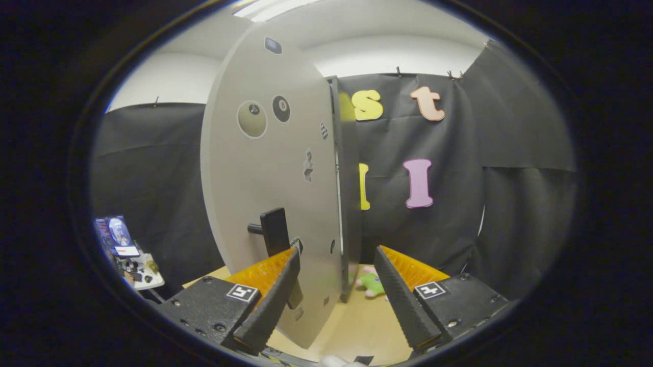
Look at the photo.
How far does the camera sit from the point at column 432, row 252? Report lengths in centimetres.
84.8 centimetres
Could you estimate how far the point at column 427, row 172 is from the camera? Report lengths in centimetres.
81.3 centimetres
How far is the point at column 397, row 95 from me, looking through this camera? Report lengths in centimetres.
80.5 centimetres
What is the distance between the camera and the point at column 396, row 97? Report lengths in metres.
0.810 metres
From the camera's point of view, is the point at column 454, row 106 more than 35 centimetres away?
Yes
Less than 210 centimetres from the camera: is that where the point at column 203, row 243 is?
Yes
